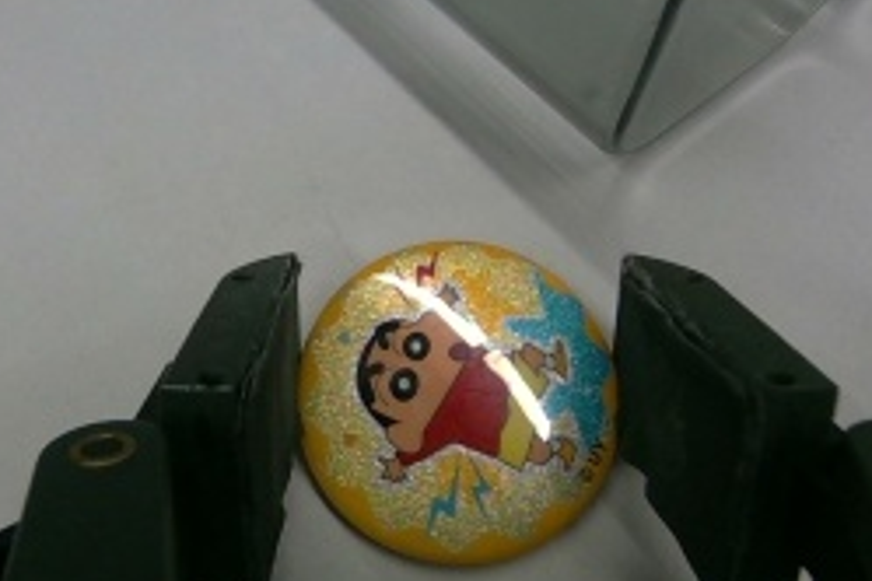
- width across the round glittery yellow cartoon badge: 0.04 meters
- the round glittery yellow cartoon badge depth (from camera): 0.09 meters
